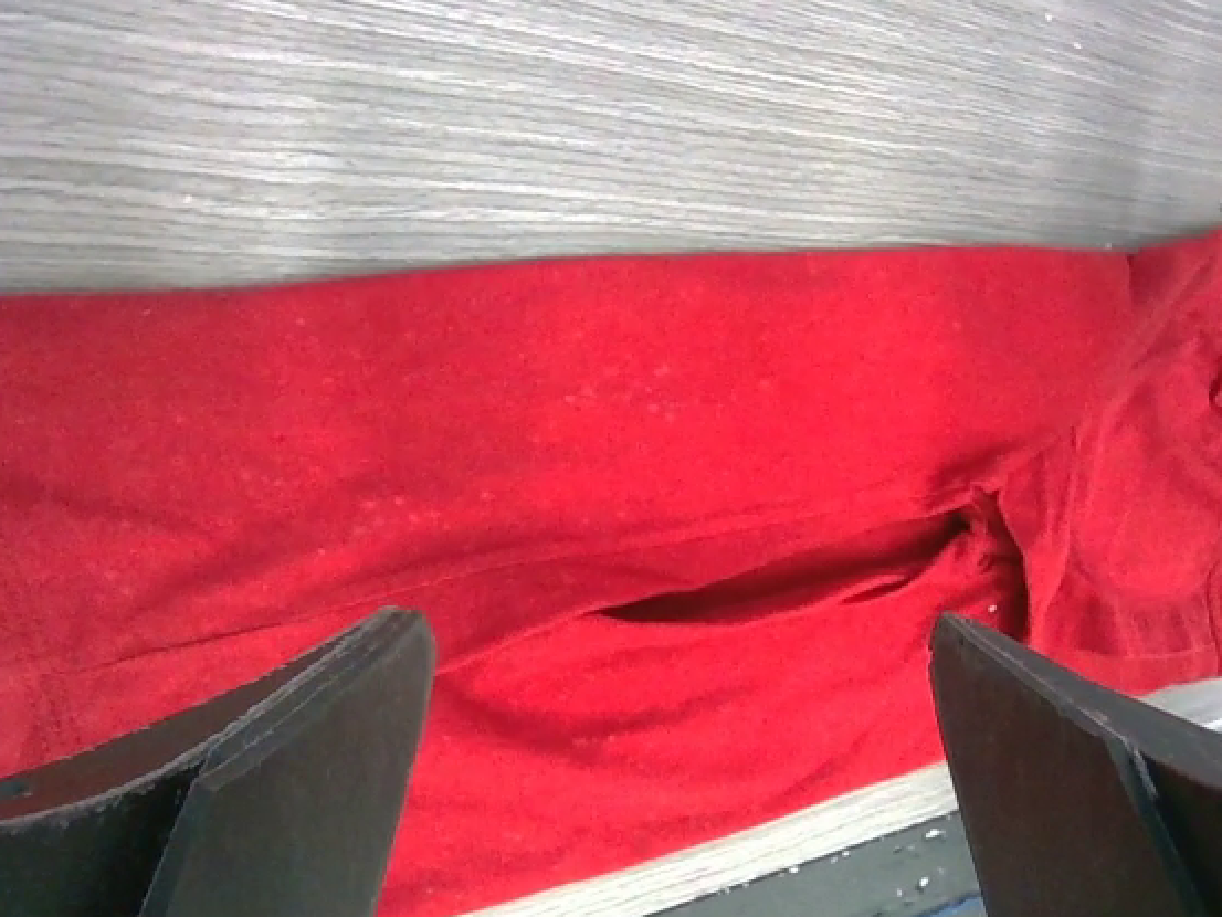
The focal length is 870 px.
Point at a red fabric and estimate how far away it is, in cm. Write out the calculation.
Location: (683, 500)
Endpoints: (618, 259), (657, 853)
Size in pixels = sqrt((657 - 618)^2 + (853 - 259)^2) = 595 px
Physical size: about 22.9 cm
Distance = focal length * physical size / size in pixels = 870 * 22.9 / 595 = 33.5 cm
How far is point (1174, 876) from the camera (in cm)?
7.4
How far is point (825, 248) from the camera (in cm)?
33.3
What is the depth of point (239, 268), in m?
0.238
